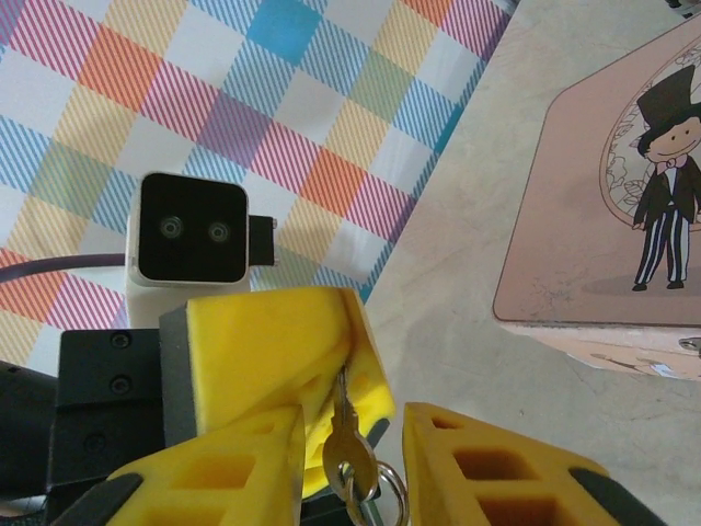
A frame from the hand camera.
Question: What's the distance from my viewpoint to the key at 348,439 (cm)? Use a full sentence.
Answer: From where the picture was taken, the key at 348,439 is about 8.8 cm away.

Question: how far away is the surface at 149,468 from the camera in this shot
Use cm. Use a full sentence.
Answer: The z-distance from the camera to the surface at 149,468 is 6.6 cm.

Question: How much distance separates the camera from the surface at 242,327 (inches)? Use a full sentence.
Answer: The z-distance from the camera to the surface at 242,327 is 3.6 in.

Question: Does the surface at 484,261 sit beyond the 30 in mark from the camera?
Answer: No

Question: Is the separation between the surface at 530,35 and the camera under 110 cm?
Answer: Yes

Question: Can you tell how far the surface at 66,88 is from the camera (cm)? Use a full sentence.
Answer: From where the picture was taken, the surface at 66,88 is about 59.5 cm away.

